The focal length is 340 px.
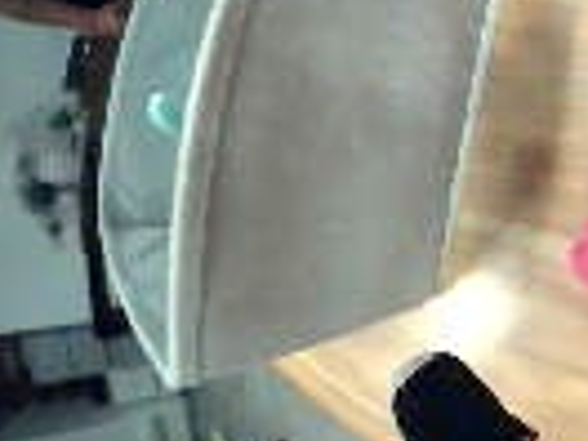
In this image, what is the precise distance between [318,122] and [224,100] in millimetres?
34

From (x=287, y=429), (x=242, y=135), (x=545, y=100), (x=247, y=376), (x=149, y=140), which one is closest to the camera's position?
(x=242, y=135)

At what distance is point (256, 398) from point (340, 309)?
2.265m

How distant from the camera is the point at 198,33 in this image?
0.940 ft

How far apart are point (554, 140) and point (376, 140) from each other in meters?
0.102

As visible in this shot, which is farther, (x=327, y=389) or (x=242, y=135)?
(x=327, y=389)

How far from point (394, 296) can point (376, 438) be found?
0.170 m

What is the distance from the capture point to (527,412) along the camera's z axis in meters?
0.151

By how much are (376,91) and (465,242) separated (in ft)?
0.371

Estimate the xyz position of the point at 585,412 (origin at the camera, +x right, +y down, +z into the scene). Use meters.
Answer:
(0.146, 0.114, 0.121)

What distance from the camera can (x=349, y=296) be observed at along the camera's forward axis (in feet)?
0.484

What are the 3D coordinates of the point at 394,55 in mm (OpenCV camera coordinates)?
(36, -67, 125)

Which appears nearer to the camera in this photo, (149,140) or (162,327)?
(162,327)

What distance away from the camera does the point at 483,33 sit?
15.8 centimetres

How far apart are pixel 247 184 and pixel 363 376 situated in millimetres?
216

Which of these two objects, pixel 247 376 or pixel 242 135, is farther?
pixel 247 376

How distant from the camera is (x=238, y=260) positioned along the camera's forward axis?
0.112 meters

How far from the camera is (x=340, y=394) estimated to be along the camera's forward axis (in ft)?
0.939

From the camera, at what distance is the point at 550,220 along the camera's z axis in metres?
0.141

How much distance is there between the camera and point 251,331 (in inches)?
4.82

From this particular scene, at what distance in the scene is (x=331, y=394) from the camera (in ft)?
0.970

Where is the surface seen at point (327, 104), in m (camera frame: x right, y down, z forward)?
(0.010, -0.040, 0.115)

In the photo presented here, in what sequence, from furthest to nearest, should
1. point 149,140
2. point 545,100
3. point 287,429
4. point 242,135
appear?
point 287,429
point 149,140
point 545,100
point 242,135
